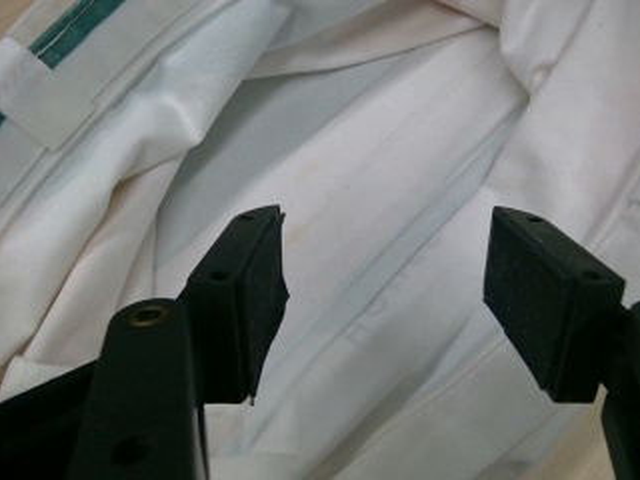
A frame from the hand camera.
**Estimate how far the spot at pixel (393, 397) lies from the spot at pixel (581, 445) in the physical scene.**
about 7.5 cm

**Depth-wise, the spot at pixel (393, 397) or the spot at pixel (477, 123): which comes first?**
the spot at pixel (393, 397)

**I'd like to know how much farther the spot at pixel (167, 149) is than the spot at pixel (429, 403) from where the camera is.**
about 5.7 cm

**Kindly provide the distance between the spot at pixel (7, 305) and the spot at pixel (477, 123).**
about 20.4 cm

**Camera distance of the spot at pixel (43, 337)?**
about 16.2 cm

